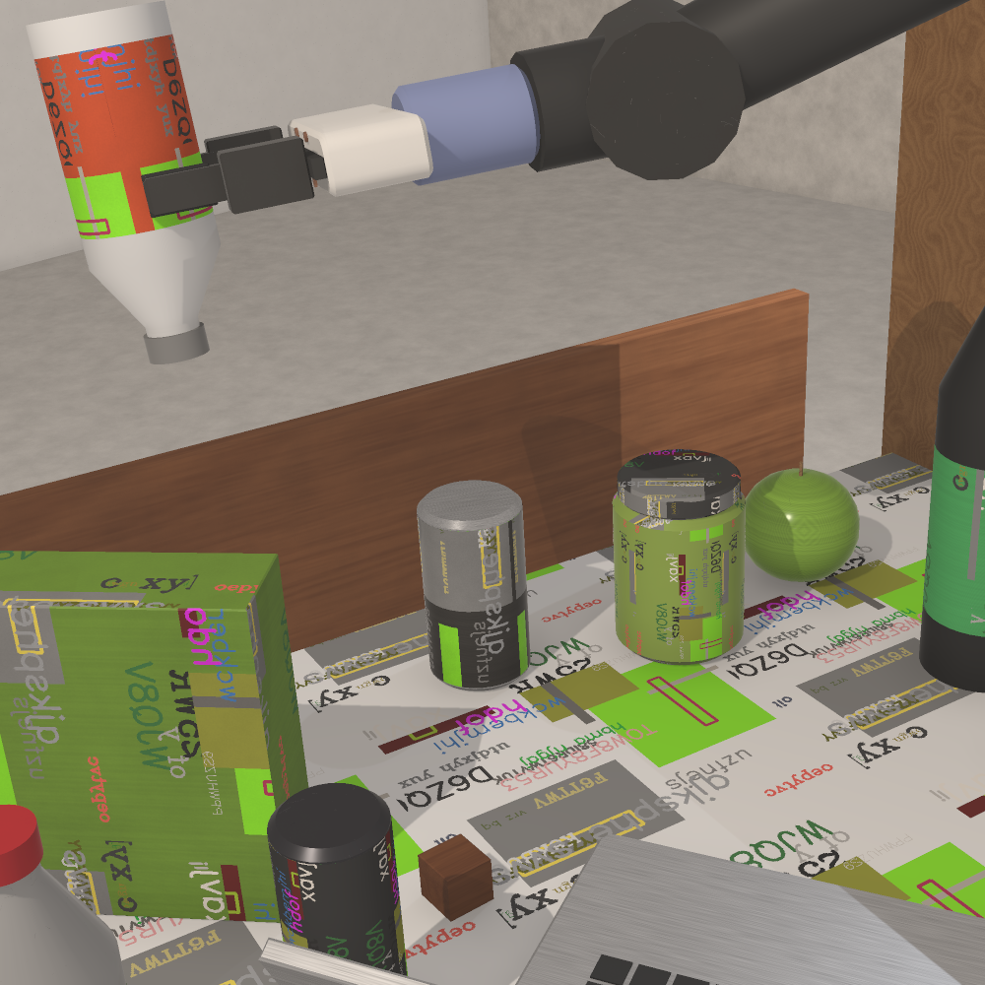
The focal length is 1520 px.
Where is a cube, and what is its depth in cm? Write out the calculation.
Position in the image: (455, 877)
Edge pixels: (439, 844), (473, 909)
Size in pixels = sqrt((473 - 439)^2 + (909 - 844)^2) = 73 px
Real size: about 3.7 cm
Depth = focal length * real size / size in pixels = 1520 * 3.7 / 73 = 77.0 cm
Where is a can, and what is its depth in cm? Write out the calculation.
Position in the image: (475, 584)
Edge pixels: (468, 480), (479, 691)
Size in pixels = sqrt((479 - 468)^2 + (691 - 480)^2) = 211 px
Real size: about 13.4 cm
Depth = focal length * real size / size in pixels = 1520 * 13.4 / 211 = 96.5 cm
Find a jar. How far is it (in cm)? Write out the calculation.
Position in the image: (679, 556)
Edge pixels: (679, 449), (679, 664)
Size in pixels = 664 - 449 = 215 px
Real size: about 13.9 cm
Depth = focal length * real size / size in pixels = 1520 * 13.9 / 215 = 98.3 cm
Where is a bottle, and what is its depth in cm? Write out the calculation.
Position in the image: (106, 157)
Edge pixels: (94, 12), (178, 361)
Size in pixels = sqrt((178 - 94)^2 + (361 - 12)^2) = 359 px
Real size: about 16.4 cm
Depth = focal length * real size / size in pixels = 1520 * 16.4 / 359 = 69.4 cm
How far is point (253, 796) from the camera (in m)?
0.751
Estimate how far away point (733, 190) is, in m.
4.466
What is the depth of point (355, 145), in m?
0.679
